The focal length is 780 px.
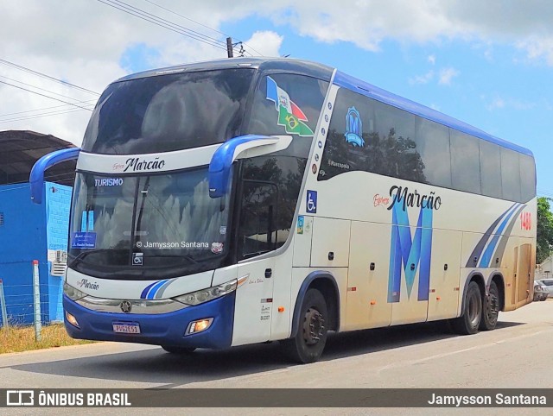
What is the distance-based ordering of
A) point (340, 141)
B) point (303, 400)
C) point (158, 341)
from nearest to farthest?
1. point (303, 400)
2. point (158, 341)
3. point (340, 141)

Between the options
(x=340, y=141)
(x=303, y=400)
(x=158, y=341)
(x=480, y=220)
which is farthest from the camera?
(x=480, y=220)

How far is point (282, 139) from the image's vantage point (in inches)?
432

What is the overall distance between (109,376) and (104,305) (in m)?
0.92

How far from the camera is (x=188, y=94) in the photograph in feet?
35.3

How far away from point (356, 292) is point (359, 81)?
3.57m

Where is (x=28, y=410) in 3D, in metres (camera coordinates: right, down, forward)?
(-2.49, 2.03, 7.87)

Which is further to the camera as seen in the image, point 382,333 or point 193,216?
point 382,333

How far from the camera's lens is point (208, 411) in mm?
7762

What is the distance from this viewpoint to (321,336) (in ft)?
38.9

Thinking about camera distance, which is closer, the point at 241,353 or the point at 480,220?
the point at 241,353

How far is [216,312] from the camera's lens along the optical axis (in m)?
9.84

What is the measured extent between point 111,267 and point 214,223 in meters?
1.57

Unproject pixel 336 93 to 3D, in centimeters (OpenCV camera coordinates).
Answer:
(95, -181, 1239)

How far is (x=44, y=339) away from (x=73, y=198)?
4740 millimetres

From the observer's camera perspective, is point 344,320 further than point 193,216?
Yes

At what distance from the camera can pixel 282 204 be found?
36.0ft

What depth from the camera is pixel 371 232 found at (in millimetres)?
13297

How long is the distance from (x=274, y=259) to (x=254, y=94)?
2.27 meters

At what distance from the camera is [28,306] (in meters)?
21.0

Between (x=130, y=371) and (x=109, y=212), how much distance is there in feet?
7.15

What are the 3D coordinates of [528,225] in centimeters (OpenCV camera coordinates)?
(649, 46, 2019)

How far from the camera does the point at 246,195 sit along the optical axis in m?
10.3
